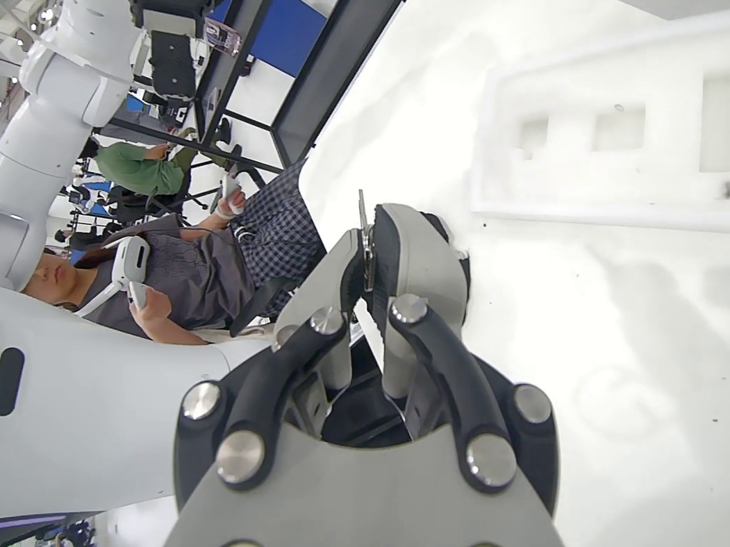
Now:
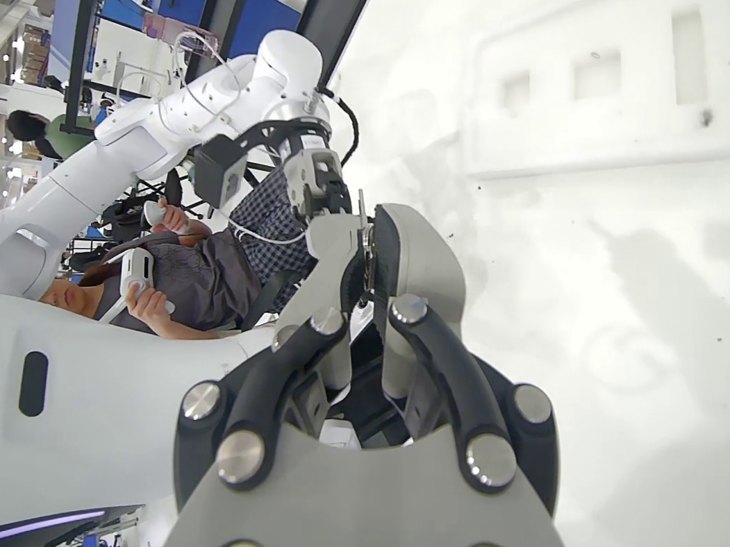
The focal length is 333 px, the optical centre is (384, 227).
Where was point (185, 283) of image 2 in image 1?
[179, 278]
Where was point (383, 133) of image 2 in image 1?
[393, 155]
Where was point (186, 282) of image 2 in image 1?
[180, 276]
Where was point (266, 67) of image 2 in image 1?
moved
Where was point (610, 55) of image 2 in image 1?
[635, 109]
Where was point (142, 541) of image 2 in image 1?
[109, 523]
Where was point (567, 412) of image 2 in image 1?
hidden
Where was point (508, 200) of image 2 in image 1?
[513, 241]
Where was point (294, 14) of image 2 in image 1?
[319, 18]
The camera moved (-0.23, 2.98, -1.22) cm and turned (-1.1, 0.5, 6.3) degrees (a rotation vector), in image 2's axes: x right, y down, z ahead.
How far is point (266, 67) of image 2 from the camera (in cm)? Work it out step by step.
Match in image 1: it moved, so can't triangulate
Estimated depth ≈ 36.9 cm
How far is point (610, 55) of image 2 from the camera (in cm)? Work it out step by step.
Match in image 1: (635, 109)
Lens distortion: too large to triangulate
Estimated depth ≈ 34.5 cm
